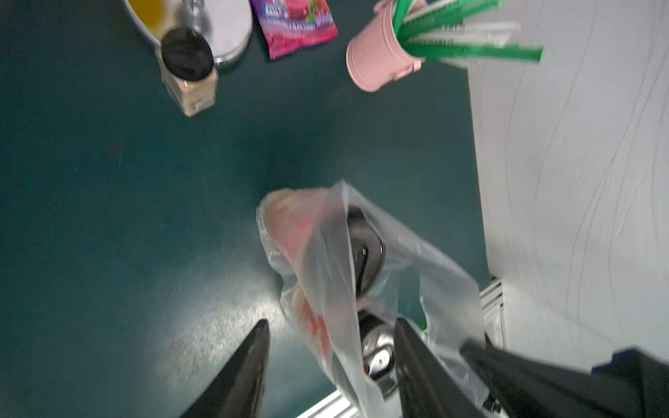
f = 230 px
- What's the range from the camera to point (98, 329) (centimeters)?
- 26.1 cm
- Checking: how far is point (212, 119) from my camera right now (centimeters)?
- 31.2 cm
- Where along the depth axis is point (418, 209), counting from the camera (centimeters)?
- 50.7 cm
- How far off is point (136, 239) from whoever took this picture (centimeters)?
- 27.6 cm
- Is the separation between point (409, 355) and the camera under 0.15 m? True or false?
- true
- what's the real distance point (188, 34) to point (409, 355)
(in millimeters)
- 280 mm
